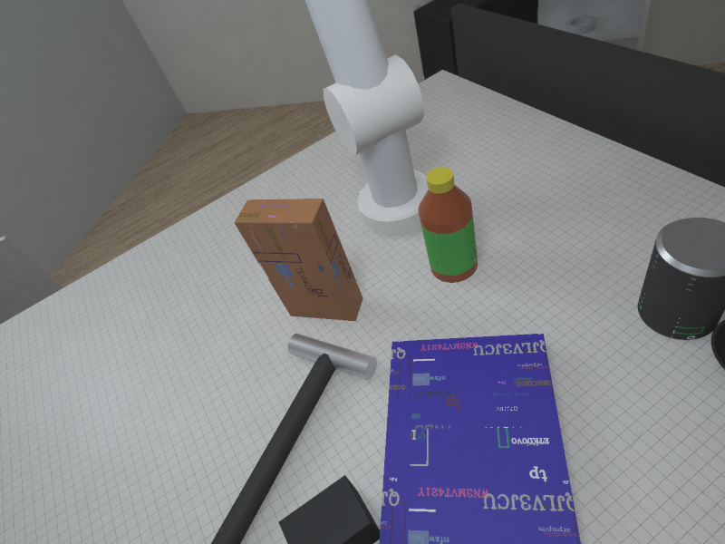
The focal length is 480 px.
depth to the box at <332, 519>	16.5 inches
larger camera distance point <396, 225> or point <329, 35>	Point <396, 225>
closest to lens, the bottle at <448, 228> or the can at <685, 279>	The can
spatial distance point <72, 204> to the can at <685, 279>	109.3 inches
